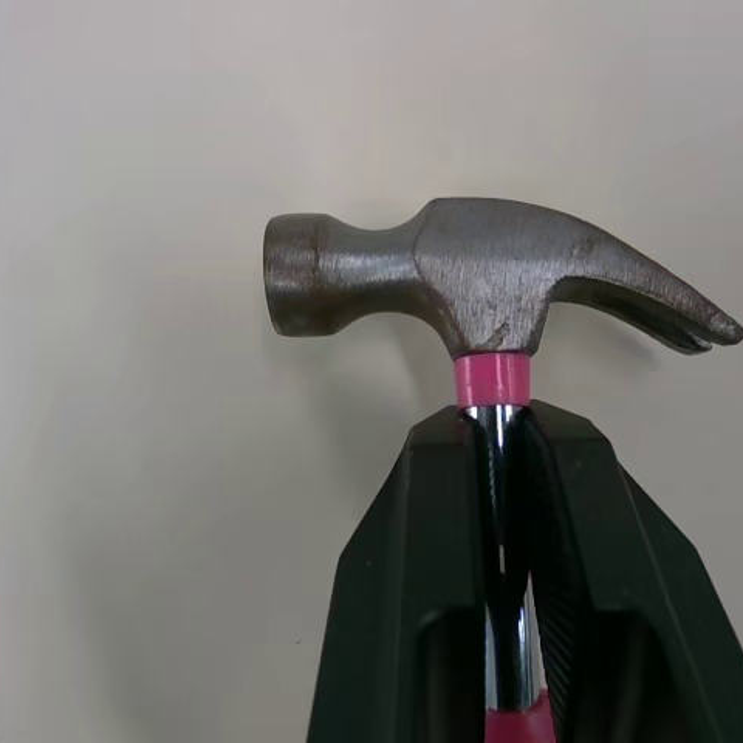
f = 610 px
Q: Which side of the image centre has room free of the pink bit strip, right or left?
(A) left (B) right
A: (A)
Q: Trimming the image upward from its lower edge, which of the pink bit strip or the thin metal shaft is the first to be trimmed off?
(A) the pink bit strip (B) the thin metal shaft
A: (B)
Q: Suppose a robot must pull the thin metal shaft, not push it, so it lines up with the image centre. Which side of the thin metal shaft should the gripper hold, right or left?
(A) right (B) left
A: (B)
